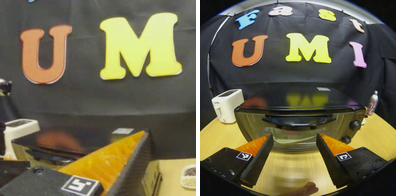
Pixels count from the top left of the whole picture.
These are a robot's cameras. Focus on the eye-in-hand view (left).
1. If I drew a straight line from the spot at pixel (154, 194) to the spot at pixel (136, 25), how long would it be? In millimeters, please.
Approximately 712 mm
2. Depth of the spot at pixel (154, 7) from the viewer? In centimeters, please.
Approximately 76.0 cm
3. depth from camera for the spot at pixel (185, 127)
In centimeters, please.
Approximately 76.8 cm
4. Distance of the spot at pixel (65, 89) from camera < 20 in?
No
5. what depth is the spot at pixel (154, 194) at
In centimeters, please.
Approximately 47.2 cm
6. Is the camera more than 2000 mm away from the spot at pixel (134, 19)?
No
